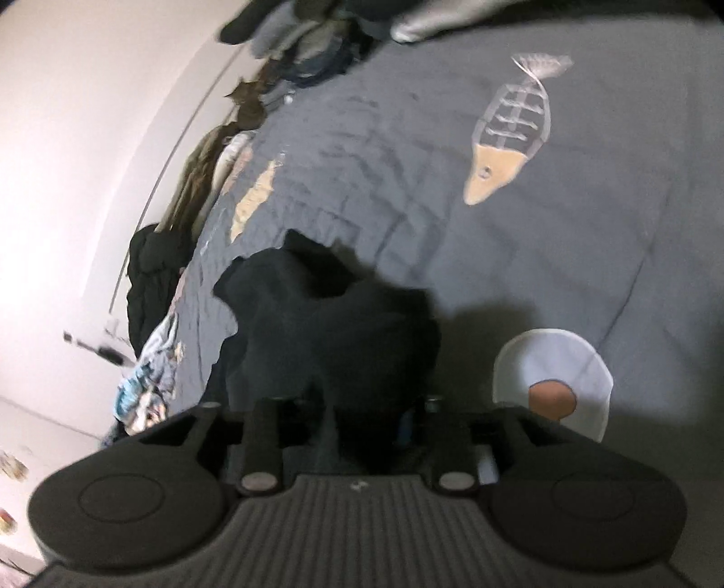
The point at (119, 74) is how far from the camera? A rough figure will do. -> 108 cm
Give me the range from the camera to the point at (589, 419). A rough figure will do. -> 10 cm
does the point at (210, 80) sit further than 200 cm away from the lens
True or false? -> False
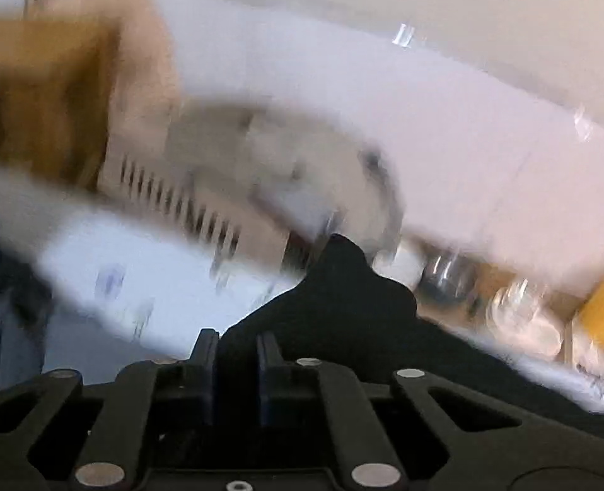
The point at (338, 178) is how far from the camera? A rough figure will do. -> 80 cm
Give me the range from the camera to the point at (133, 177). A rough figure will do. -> 82 cm
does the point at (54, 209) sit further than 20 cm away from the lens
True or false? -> True
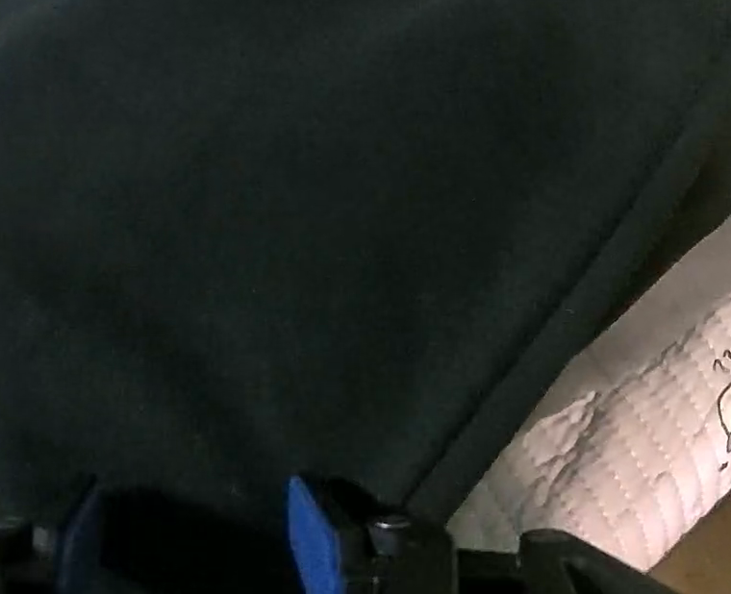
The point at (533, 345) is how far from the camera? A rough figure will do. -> 14 cm
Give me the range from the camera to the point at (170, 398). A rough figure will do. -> 14 cm
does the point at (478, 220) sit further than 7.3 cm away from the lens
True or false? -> True
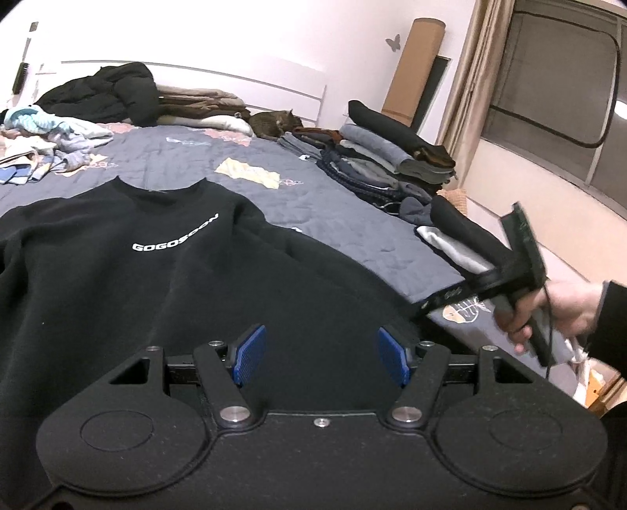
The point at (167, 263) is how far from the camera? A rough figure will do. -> 31 cm
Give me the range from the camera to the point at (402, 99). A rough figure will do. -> 185 cm
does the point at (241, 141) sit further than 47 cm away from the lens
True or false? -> True
